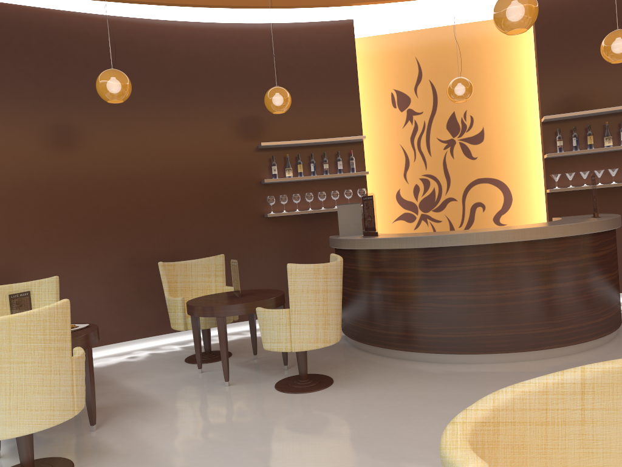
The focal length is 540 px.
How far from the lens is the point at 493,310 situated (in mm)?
4410

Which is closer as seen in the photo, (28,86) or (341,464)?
(341,464)

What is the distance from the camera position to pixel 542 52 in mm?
6576

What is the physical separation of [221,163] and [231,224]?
0.75m

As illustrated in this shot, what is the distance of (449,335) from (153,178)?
381 cm

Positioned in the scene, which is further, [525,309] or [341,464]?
[525,309]

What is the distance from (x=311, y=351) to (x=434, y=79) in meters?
4.31

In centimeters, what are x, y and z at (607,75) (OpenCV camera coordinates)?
(350, -186, 636)

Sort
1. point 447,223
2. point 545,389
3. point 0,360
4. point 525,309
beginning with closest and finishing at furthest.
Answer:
point 545,389
point 0,360
point 525,309
point 447,223

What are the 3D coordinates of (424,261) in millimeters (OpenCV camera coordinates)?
(961, 234, 4570)

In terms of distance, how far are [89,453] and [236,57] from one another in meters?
4.89

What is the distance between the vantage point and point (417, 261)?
181 inches

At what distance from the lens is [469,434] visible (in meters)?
0.85

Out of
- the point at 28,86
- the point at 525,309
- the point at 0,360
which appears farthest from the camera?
the point at 28,86

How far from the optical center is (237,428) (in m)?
3.54

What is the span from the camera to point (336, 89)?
6913 mm

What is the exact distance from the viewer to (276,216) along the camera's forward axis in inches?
269

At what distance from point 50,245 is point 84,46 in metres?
2.23

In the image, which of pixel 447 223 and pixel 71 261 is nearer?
pixel 71 261

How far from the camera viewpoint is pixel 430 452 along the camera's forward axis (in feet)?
9.72

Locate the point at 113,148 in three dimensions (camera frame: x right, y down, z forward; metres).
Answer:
(-2.23, -0.96, 6.10)

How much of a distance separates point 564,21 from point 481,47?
1.16 m

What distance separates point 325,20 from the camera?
23.3ft
